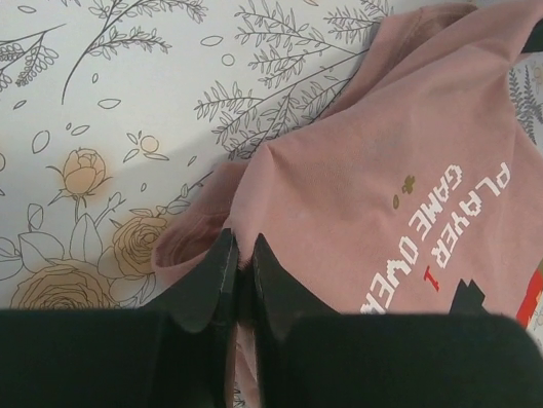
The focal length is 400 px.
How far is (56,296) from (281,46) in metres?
0.154

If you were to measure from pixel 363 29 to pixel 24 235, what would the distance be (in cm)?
20.0

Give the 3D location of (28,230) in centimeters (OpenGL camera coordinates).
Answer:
(-9.4, -1.0, -15.0)

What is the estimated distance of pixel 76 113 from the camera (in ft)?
0.509

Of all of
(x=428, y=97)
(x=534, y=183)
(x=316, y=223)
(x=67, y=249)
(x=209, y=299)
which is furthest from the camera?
(x=534, y=183)

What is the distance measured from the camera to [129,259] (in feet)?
0.558

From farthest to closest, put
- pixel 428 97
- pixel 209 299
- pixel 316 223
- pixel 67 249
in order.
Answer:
1. pixel 428 97
2. pixel 316 223
3. pixel 67 249
4. pixel 209 299

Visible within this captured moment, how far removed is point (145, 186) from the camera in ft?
0.561

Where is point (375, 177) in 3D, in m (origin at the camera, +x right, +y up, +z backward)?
(0.048, 0.012, -0.190)

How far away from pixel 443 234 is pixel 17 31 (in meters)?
0.220

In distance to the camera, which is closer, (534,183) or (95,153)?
(95,153)

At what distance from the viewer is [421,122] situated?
0.203m

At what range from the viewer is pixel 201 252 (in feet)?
0.571

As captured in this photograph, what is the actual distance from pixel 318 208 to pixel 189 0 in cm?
10.9

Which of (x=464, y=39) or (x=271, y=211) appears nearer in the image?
(x=271, y=211)

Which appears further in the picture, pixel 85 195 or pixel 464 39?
pixel 464 39

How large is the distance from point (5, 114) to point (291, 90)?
0.128 metres

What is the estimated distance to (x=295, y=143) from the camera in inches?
6.63

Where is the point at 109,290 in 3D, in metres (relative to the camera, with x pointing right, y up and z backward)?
(-0.068, -0.036, -0.167)

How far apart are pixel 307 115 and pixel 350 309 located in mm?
99

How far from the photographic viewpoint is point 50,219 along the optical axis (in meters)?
0.153

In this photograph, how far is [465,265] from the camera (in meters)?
0.229

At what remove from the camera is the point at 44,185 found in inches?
5.96
